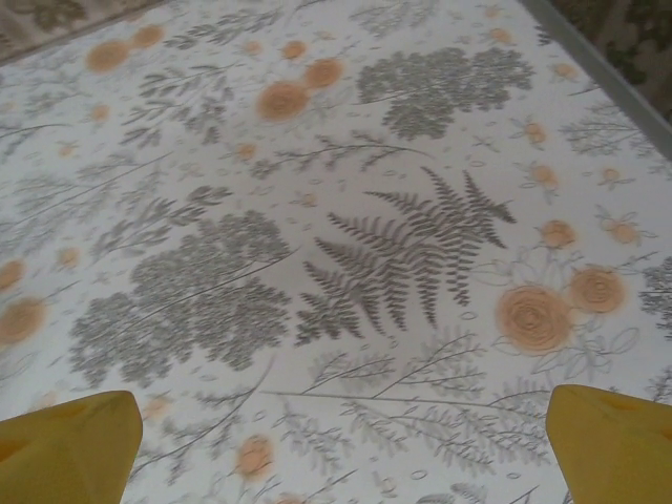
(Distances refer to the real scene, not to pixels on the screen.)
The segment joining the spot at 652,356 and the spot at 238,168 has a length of 0.282 m.
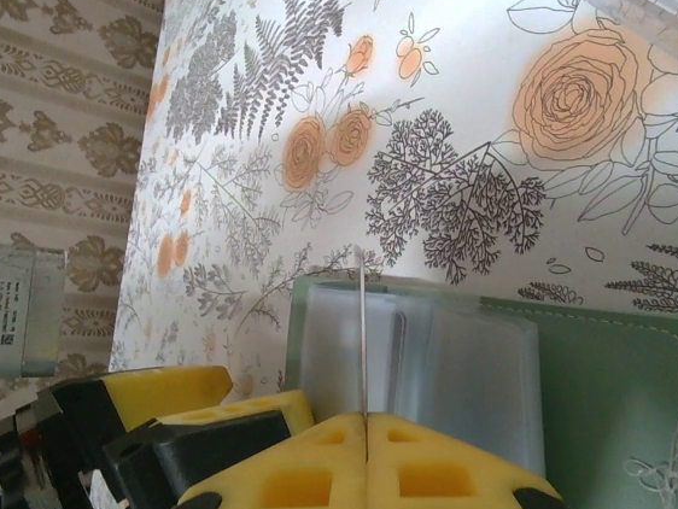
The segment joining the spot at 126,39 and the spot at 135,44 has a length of 0.012 m.
